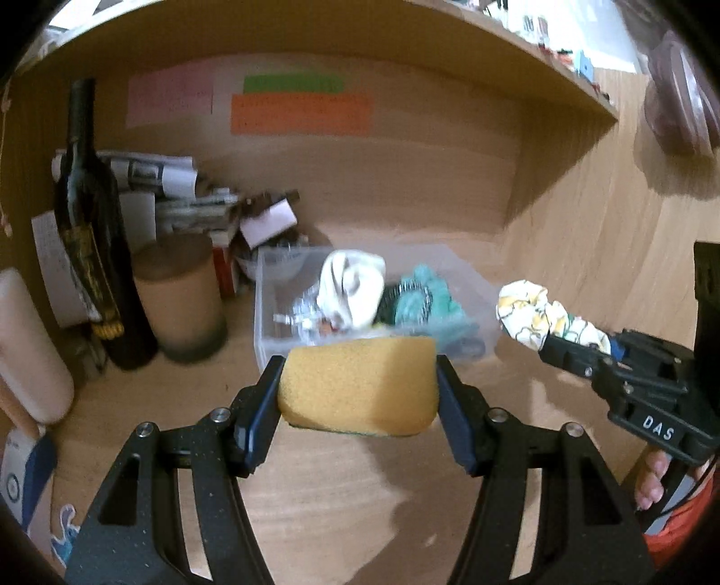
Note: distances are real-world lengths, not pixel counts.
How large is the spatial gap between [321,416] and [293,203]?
14.55 inches

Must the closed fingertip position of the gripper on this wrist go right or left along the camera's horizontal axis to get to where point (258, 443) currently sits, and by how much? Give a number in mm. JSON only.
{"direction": "left", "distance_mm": 30}

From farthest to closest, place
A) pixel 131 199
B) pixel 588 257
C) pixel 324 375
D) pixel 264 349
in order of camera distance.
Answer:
pixel 588 257 > pixel 131 199 > pixel 264 349 > pixel 324 375

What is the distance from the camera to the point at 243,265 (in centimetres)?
34.2

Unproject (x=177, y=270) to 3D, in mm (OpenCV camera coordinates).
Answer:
(-153, -18, 196)

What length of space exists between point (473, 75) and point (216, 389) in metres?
0.524

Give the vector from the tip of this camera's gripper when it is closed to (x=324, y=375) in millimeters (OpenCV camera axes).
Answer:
(-12, -5, -34)

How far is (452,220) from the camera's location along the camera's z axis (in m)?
0.493

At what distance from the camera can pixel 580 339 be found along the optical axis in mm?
132

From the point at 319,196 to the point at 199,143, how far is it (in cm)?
20.6

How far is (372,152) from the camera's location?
0.389m

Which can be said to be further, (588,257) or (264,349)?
(588,257)

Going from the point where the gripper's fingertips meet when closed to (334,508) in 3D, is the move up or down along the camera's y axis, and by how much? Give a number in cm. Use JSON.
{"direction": "down", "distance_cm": 12.0}

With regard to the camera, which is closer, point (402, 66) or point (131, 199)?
point (131, 199)

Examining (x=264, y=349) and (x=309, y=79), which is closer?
(x=264, y=349)

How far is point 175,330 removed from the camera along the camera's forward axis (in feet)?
0.716

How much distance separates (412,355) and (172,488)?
9.8 centimetres

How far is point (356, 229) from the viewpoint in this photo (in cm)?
45.4

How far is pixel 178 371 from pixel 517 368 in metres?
0.385

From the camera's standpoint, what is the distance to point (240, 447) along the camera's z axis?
0.066 m

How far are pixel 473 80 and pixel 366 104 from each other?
190 mm

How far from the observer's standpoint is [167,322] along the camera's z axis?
21.2cm

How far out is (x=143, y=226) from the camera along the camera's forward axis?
22.0cm

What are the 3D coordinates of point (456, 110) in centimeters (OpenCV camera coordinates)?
(16.2, -30.7, 37.2)

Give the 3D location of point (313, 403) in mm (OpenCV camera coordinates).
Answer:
(-16, 39, 91)

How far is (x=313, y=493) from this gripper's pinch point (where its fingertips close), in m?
0.122

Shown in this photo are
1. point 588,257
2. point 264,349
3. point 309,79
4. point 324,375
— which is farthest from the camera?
point 588,257
